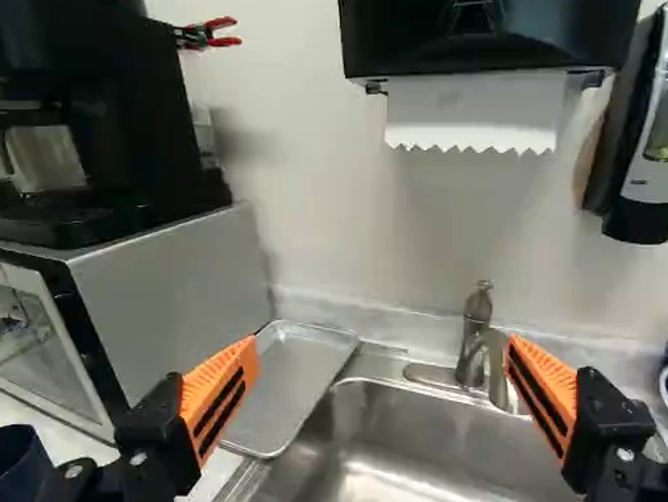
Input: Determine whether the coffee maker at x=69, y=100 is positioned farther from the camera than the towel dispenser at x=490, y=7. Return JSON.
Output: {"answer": true}
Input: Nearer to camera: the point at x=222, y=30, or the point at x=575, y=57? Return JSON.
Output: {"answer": "point at x=575, y=57"}
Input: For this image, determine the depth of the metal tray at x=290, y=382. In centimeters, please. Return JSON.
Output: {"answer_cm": 63.0}
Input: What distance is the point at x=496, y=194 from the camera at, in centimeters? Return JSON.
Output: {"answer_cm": 53.5}
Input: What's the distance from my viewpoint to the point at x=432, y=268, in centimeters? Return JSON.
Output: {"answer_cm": 63.5}
